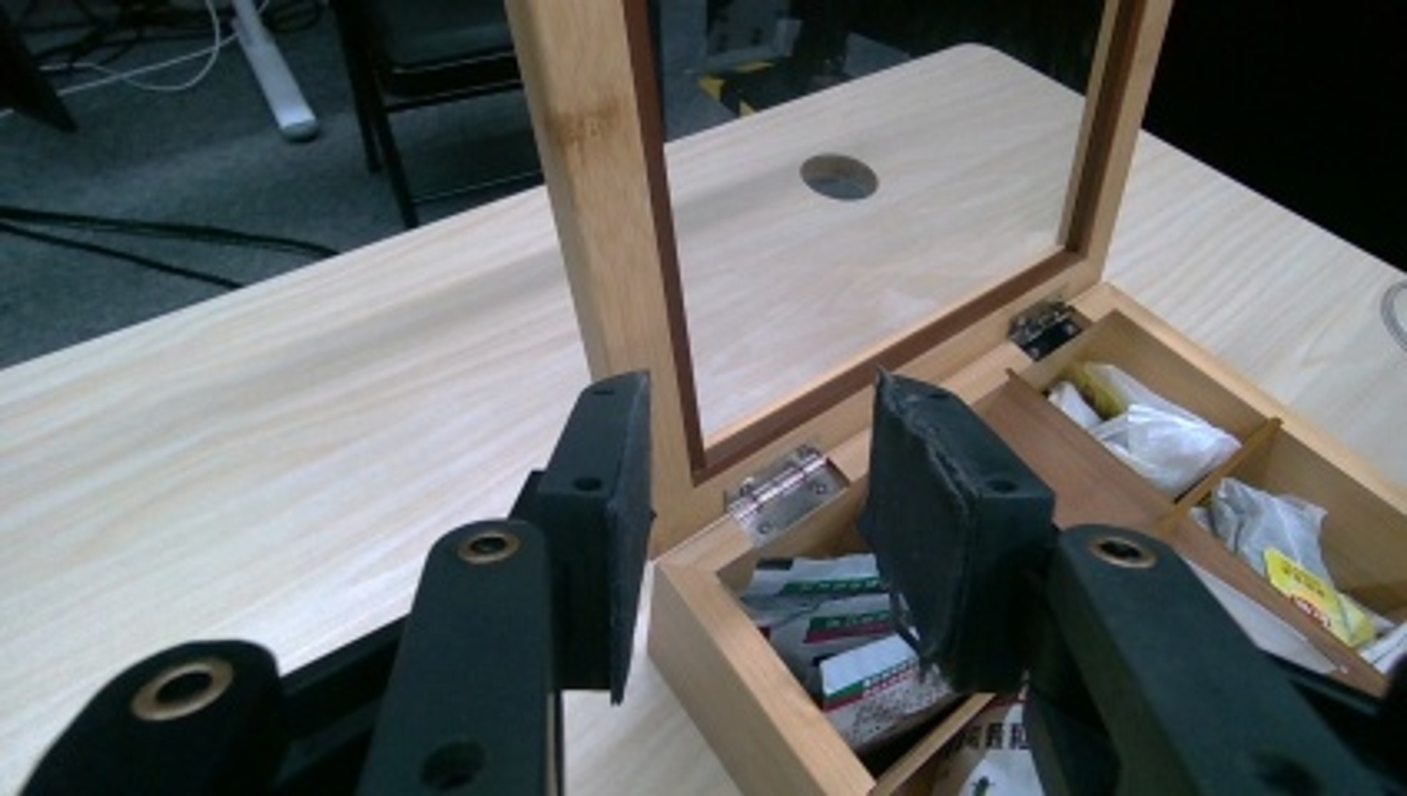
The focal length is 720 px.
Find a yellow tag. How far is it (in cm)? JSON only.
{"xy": [1295, 582], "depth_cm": 23.2}
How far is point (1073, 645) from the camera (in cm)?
6.6
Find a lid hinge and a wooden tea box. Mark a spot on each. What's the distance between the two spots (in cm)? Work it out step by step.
Lid hinge: pixel (798, 482), depth ~ 22.3 cm
Wooden tea box: pixel (887, 276), depth ~ 22.9 cm
Offset in the image plane ~ 7.1 cm
Depth offset = 22.9 - 22.3 = 0.6 cm
Total distance = sqrt(offset in the image plane**2 + depth offset**2) = sqrt(7.1**2 + 0.6**2) = 7.1 cm
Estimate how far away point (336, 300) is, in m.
0.35
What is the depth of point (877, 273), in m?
0.23
